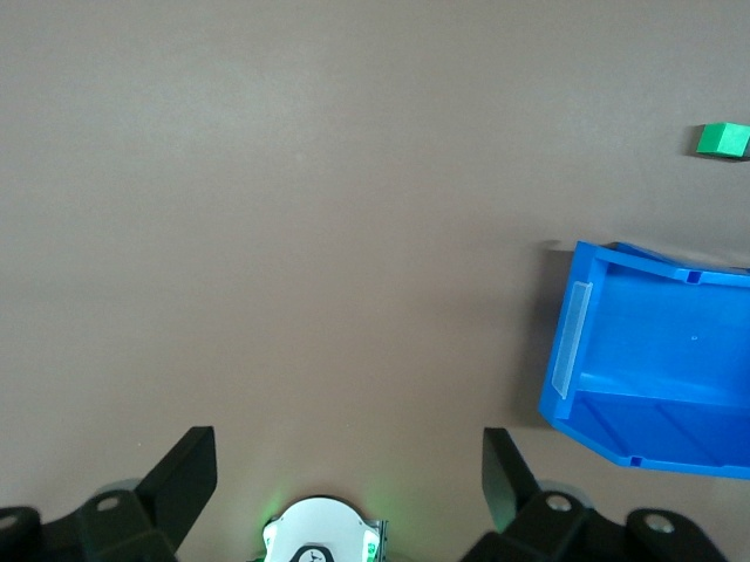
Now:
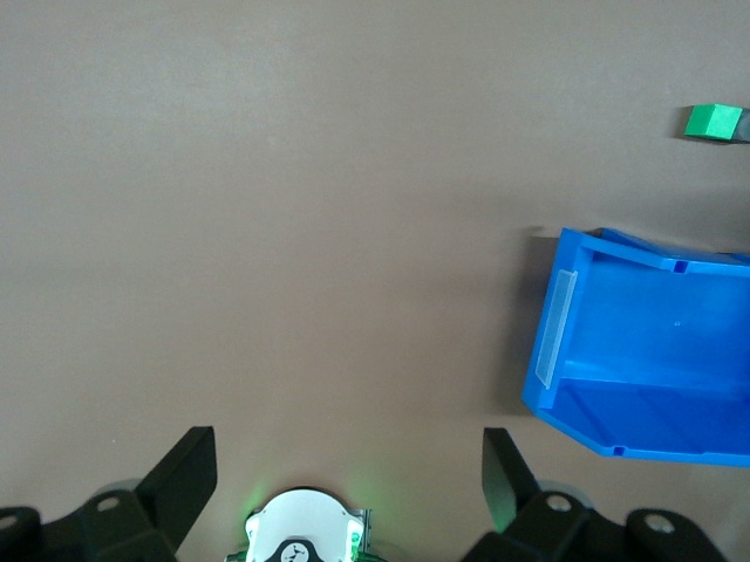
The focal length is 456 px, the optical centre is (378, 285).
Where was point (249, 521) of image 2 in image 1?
[266, 528]
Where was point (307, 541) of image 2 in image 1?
[324, 548]
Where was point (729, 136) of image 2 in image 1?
[740, 153]
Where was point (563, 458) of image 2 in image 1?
[580, 472]
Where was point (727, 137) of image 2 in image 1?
[738, 154]
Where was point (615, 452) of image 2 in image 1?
[633, 462]
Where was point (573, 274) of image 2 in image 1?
[588, 285]
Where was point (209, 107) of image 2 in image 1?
[242, 125]
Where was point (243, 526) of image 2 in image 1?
[260, 533]
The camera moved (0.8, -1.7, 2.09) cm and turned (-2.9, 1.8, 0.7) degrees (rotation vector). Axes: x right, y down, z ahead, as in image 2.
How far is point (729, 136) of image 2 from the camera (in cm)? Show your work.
In image 1: (740, 153)
Lens distortion: small
With the camera's turn undone = (740, 153) rotated by (2.9, -1.8, -0.7) degrees = (721, 127)
Shift in y = 127 - 136 = -9 px, too small to triangulate
Depth: about 51.4 cm
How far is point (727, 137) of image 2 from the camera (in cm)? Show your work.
In image 1: (738, 154)
Lens distortion: small
With the camera's turn undone = (738, 154) rotated by (2.9, -1.8, -0.7) degrees = (719, 128)
Shift in y = 128 - 137 = -9 px, too small to triangulate
Depth: about 51.4 cm
